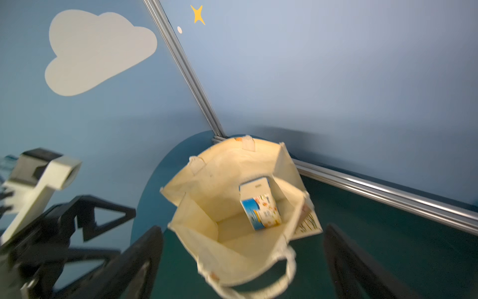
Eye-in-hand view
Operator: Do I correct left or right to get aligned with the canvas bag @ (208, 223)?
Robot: Should be left.
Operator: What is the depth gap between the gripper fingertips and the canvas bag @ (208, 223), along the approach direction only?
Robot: Roughly 27.7 cm.
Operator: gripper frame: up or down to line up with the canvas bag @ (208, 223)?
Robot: The gripper should go down.
